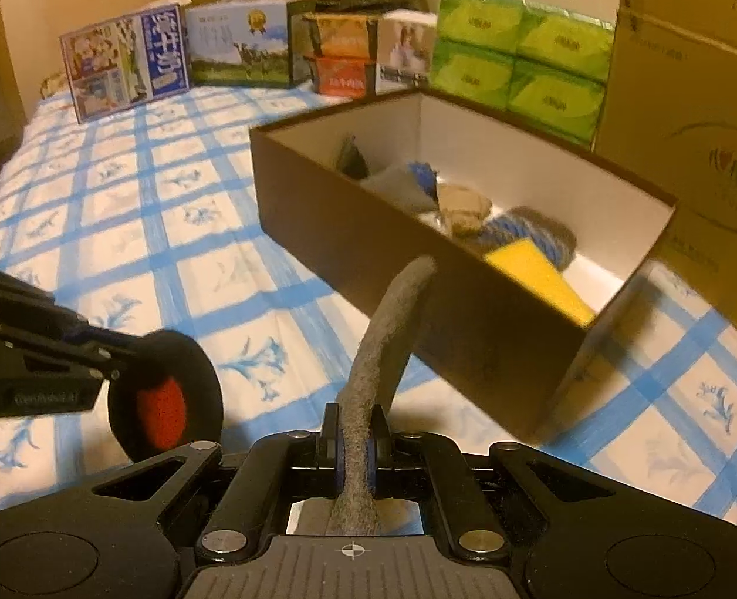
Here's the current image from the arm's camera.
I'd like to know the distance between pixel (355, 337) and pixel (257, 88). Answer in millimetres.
Roughly 758 millimetres in a straight line.
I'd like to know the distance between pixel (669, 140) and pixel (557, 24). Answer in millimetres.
Roughly 209 millimetres in a straight line.
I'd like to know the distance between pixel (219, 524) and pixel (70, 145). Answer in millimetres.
Roughly 915 millimetres in a straight line.
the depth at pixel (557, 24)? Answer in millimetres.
448 millimetres, roughly.
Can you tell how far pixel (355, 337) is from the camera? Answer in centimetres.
I'd estimate 35.6 centimetres.
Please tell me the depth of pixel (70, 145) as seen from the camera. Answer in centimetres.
About 68.9 centimetres from the camera.
